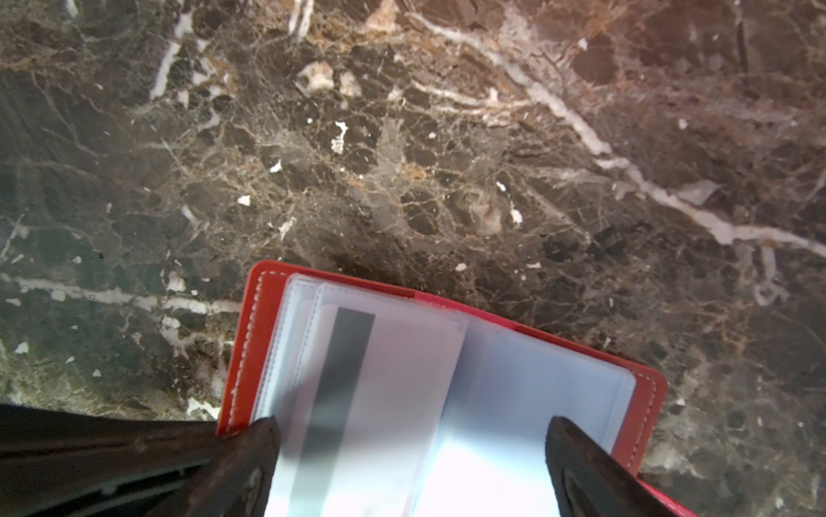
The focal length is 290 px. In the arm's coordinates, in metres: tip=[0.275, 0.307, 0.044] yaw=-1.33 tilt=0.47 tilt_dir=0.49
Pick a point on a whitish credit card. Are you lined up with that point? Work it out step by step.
Whitish credit card: at (388, 370)
Spot straight below the gripper: (414, 414)
Gap right in the image ≈ -0.010 m
Gap up in the image ≈ 0.016 m
Image right, in the arm's axes = (cos(yaw), sin(yaw)) = (cos(-1.33), sin(-1.33)) = (0.238, -0.971)
Image up, in the arm's axes = (-sin(yaw), cos(yaw)) = (0.971, 0.238)
Move = gap right · image right + gap up · image up = -0.010 · (0.238, -0.971) + 0.016 · (0.971, 0.238) = (0.013, 0.014) m
Goal = tip + move = (0.275, 0.307) + (0.013, 0.014) = (0.288, 0.321) m
Length of the move = √(0.013² + 0.014²) = 0.019 m
Lined up (within 0.02 m)? 0.019 < 0.02, so yes
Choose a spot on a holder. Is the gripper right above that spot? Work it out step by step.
Holder: at (268, 322)
Spot straight below the gripper: (414, 414)
Gap right in the image ≈ -0.046 m
Gap up in the image ≈ 0.034 m
Image right, in the arm's axes = (cos(yaw), sin(yaw)) = (cos(-1.33), sin(-1.33)) = (0.238, -0.971)
Image up, in the arm's axes = (-sin(yaw), cos(yaw)) = (0.971, 0.238)
Move = gap right · image right + gap up · image up = -0.046 · (0.238, -0.971) + 0.034 · (0.971, 0.238) = (0.022, 0.053) m
Goal = tip + move = (0.275, 0.307) + (0.022, 0.053) = (0.297, 0.360) m
Length of the move = √(0.022² + 0.053²) = 0.057 m
Lined up (within 0.02 m)? 0.057 ≥ 0.02, so no
